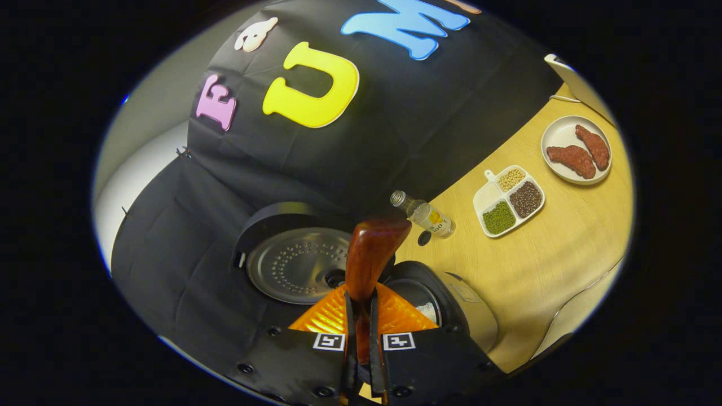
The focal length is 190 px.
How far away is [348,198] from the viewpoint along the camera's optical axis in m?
0.714

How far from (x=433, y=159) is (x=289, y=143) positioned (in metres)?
0.505

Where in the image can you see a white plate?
(561, 135)

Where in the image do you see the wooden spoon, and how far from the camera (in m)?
[369, 254], 0.089 m

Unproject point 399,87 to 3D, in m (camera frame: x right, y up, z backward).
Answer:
(0.103, 0.386, -0.396)

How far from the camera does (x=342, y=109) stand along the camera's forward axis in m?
0.469

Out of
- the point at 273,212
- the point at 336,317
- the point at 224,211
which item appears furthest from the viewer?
the point at 224,211

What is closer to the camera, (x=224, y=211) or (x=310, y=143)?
(x=310, y=143)

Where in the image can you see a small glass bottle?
(426, 215)

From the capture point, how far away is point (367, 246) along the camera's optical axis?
0.285ft

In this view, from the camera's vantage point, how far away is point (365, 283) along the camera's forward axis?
0.099 m

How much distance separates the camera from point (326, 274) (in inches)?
9.98

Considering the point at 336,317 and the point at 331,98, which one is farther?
the point at 331,98

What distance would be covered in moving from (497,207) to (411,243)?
0.344 m

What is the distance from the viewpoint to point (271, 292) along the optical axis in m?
0.231

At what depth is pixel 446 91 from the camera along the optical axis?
1.202 ft

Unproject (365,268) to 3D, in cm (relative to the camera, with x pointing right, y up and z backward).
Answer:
(0.2, -3.9, -9.3)

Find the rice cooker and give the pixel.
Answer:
(299, 265)

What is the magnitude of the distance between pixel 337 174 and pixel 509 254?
0.598 m

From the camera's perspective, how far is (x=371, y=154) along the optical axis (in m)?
0.575

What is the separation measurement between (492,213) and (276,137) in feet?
2.422
